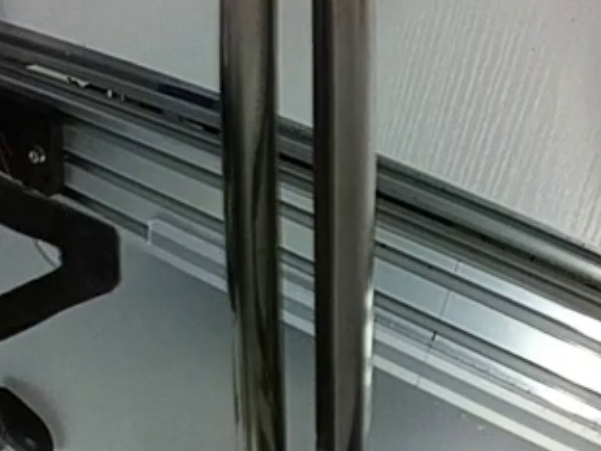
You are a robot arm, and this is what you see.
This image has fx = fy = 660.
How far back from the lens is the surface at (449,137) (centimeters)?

The camera is 32.5 cm from the surface at (449,137).

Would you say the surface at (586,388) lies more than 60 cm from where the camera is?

Nope.

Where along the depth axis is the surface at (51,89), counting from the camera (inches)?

It's roughly 18.4 in from the lens.

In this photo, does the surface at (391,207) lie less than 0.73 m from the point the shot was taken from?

Yep.

